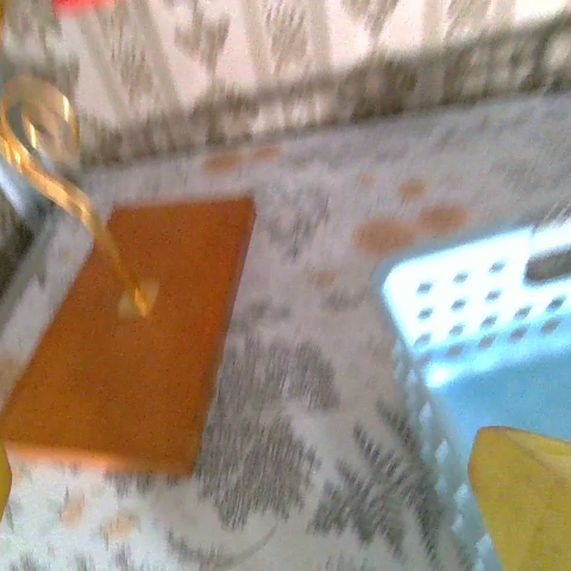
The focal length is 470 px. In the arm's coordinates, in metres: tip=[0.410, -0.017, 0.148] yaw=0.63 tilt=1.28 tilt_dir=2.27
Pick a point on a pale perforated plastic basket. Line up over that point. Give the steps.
Pale perforated plastic basket: pixel (499, 312)
Where the gripper would land: below the image
Error right in the image ≈ 0.100 m
Error up in the image ≈ 0.095 m
Image right, in the arm's axes = (cos(yaw), sin(yaw)) = (cos(0.63), sin(0.63)) = (0.808, 0.589)
Image up, in the arm's axes = (-sin(yaw), cos(yaw)) = (-0.589, 0.808)
Move = error right × image right + error up × image up = 0.100 × (0.808, 0.589) + 0.095 × (-0.589, 0.808) = (0.025, 0.136) m
Goal = tip + move = (0.410, -0.017) + (0.025, 0.136) = (0.435, 0.119) m
Length of the move = √(0.025² + 0.136²) = 0.138 m
Already lined up (within 0.02 m)? 0.138 ≥ 0.02, so no
